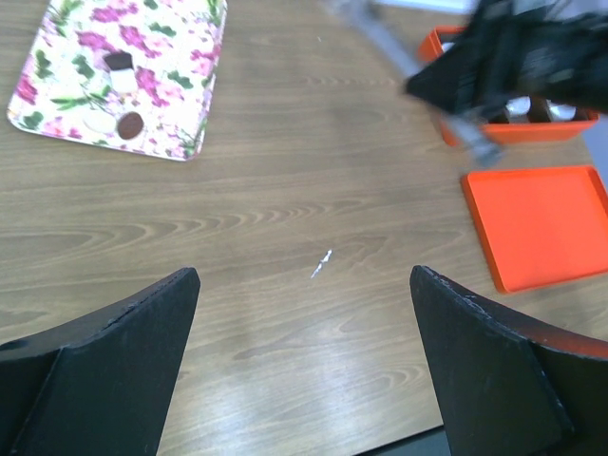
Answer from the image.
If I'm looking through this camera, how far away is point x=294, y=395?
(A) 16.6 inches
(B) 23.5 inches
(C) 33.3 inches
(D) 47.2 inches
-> A
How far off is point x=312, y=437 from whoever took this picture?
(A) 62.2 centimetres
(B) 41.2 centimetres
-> B
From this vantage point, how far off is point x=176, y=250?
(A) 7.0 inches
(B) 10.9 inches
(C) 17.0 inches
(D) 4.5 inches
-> C
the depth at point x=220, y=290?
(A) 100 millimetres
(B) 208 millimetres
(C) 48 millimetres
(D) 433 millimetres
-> D
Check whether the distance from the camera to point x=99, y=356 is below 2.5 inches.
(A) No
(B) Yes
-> A
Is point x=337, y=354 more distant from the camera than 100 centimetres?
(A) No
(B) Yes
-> A
